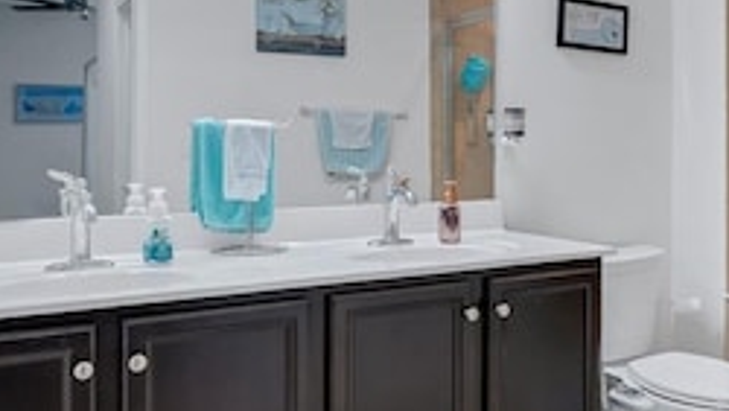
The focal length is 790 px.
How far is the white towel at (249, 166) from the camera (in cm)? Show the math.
Edge pixels: (249, 119), (246, 203)
Physical span ≈ 21.1 cm
Apparent span = sqrt((249 - 246)^2 + (203 - 119)^2) = 84 px
Distance = focal length * physical span / apparent span = 790 * 21.1 / 84 = 198.4 cm
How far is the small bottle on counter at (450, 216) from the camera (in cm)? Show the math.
Edge pixels: (450, 179), (450, 244)
Physical span ≈ 19.3 cm
Apparent span = 244 - 179 = 65 px
Distance = focal length * physical span / apparent span = 790 * 19.3 / 65 = 234.6 cm
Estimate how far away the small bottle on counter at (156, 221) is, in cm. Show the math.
Edge pixels: (158, 186), (157, 265)
Physical span ≈ 18.5 cm
Apparent span = sqrt((158 - 157)^2 + (265 - 186)^2) = 79 px
Distance = focal length * physical span / apparent span = 790 * 18.5 / 79 = 185.0 cm
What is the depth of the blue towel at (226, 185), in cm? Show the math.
Edge pixels: (232, 119), (232, 236)
Physical span ≈ 29.4 cm
Apparent span = 236 - 119 = 117 px
Distance = focal length * physical span / apparent span = 790 * 29.4 / 117 = 198.5 cm
